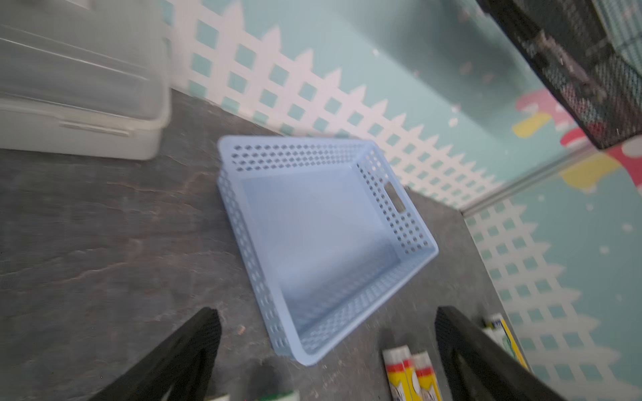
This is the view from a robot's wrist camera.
Query: I need to know whether the light blue basket @ 335,240 is less than 19 centimetres from the hand's fingertips. (yes/no)
Result: No.
